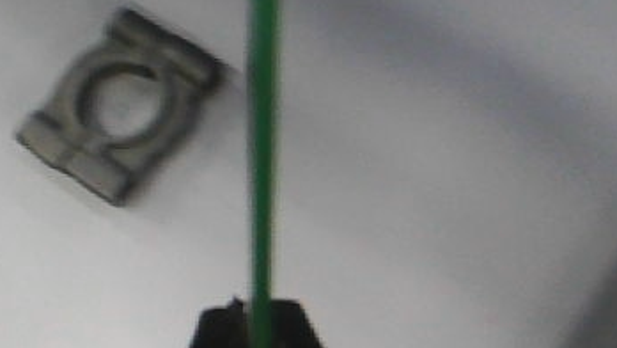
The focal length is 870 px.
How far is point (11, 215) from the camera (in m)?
0.255
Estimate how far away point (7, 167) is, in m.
0.260
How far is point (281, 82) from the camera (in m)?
0.259
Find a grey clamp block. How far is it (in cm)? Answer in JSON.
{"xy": [62, 134], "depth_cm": 24.9}
